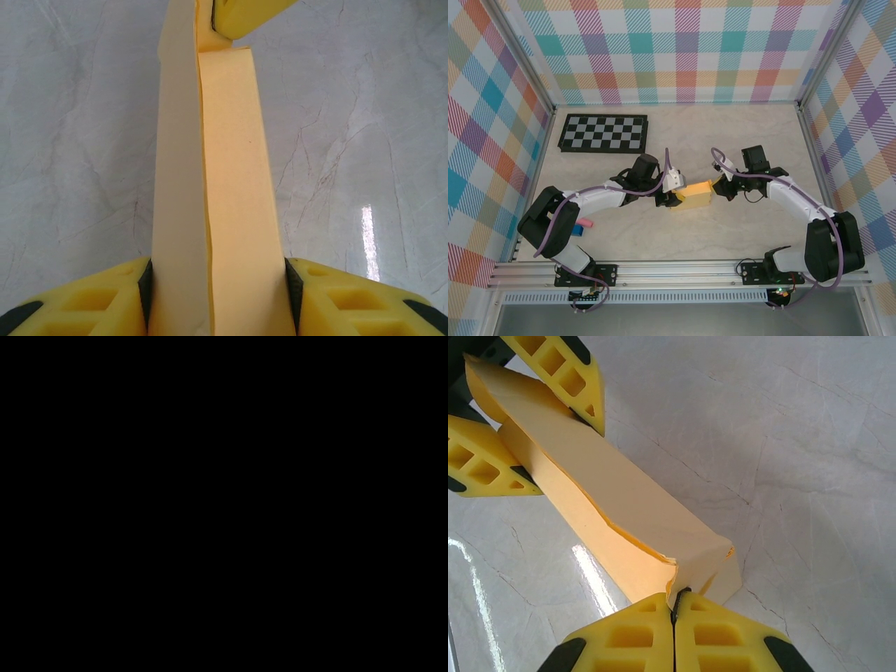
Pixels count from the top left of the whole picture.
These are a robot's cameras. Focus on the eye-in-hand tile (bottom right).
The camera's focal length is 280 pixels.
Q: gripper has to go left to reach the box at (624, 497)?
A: Yes.
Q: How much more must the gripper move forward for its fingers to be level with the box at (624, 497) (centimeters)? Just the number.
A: 2.5
